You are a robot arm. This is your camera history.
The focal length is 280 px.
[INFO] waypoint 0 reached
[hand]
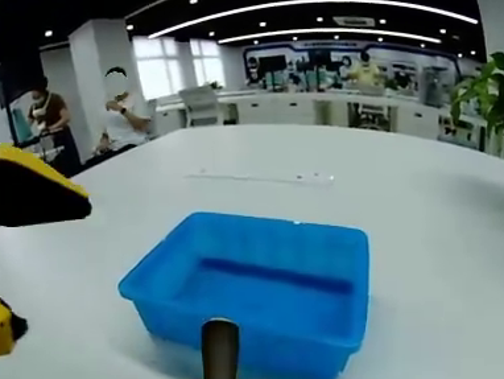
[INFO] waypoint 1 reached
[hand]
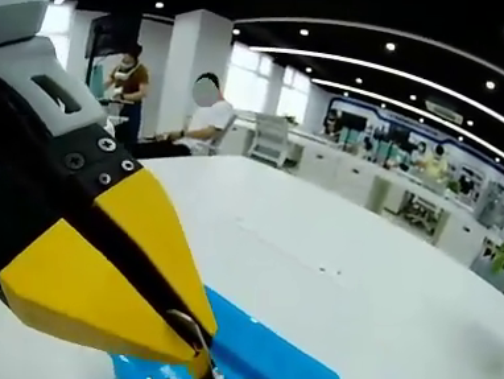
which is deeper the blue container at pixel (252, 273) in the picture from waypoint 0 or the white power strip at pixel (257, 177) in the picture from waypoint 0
white power strip
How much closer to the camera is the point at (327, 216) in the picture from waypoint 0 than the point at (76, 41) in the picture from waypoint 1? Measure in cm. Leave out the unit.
290.0
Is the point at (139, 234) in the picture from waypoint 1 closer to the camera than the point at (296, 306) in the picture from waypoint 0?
yes
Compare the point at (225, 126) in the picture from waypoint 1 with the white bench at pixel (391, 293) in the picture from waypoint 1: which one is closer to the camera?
white bench at pixel (391, 293) in the picture from waypoint 1
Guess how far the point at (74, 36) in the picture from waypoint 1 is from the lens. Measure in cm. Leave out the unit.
320.8
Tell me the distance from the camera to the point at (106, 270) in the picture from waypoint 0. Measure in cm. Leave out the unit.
28.1
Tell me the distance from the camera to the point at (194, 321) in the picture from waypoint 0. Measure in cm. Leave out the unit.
16.2
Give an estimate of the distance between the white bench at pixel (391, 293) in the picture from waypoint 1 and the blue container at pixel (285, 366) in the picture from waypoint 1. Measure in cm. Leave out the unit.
32.8
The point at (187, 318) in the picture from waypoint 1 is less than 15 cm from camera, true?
yes
